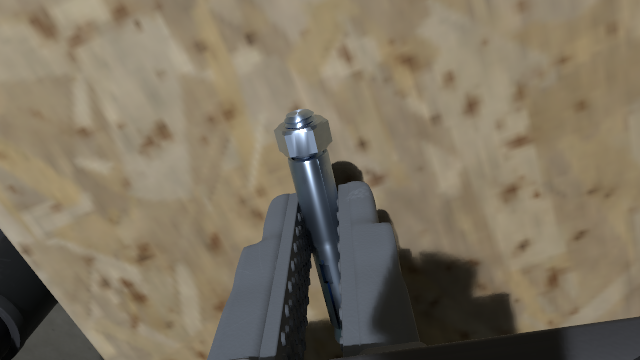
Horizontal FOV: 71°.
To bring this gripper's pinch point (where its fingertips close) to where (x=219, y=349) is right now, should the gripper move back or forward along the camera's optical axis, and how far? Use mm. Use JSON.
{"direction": "back", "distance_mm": 64}

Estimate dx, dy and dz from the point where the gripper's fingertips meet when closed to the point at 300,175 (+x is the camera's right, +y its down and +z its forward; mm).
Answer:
(-7, -13, -20)

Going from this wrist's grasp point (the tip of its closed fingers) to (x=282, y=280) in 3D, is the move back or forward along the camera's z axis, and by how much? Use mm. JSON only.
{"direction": "back", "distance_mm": 46}

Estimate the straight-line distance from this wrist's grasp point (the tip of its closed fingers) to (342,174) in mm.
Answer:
47

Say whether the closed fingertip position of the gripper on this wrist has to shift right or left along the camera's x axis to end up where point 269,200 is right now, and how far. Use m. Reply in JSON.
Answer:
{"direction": "left", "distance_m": 0.025}

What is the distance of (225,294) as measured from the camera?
0.226 meters

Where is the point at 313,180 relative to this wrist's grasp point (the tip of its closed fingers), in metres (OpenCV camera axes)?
(-0.004, -0.011, -0.020)

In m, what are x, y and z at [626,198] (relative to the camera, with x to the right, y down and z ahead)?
(0.137, 0.008, 0.199)

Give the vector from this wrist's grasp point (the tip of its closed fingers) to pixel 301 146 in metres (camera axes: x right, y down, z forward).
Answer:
(-0.007, -0.021, -0.025)

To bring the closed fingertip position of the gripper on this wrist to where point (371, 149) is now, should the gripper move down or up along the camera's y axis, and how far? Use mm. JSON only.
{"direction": "up", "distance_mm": 24}

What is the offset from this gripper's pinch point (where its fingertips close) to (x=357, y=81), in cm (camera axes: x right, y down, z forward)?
(1.4, -5.1, 2.7)

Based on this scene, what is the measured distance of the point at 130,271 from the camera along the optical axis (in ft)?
0.726

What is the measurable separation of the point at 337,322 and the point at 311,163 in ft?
0.203

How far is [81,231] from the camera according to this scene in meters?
0.212

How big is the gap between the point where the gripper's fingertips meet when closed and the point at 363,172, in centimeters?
5.0

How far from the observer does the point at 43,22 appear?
173 millimetres

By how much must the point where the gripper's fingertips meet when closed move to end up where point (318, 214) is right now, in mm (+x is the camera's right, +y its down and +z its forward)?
(-2, -1, -15)

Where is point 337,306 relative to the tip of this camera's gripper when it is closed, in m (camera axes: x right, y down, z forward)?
(0.004, 0.032, 0.001)
